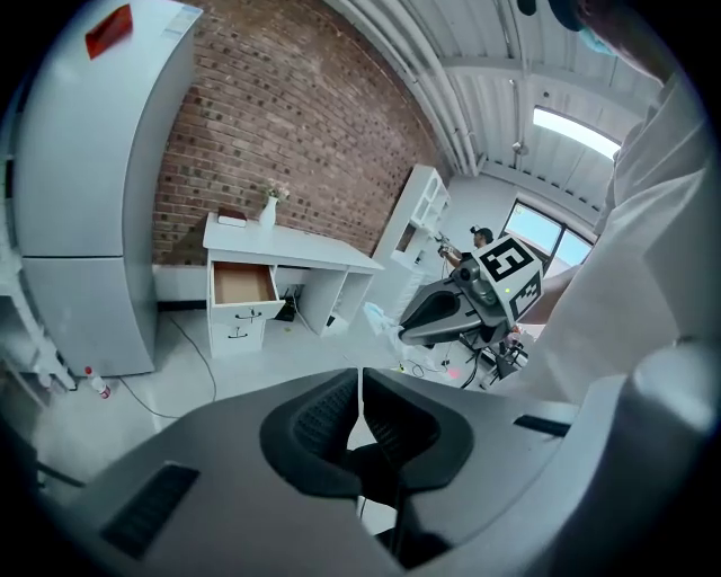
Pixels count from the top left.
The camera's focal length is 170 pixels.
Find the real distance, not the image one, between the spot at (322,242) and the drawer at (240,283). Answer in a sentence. The actual distance between the spot at (322,242) and the drawer at (240,283) is close to 74.6 cm.
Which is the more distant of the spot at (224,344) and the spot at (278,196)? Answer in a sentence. When the spot at (224,344) and the spot at (278,196) are compared by camera distance, the farther is the spot at (278,196).
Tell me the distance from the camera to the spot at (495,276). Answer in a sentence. The camera sees the spot at (495,276) at a depth of 17.1 cm.
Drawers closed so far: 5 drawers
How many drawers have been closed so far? 5 drawers
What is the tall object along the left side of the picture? It is a light grey refrigerator.
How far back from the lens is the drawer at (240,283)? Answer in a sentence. The distance from the camera to the drawer at (240,283) is 80.8 cm.
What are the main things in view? Fridge, desk, vase, shelves, bottle, grippers, people
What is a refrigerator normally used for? It is used to keep food and drinks cold.
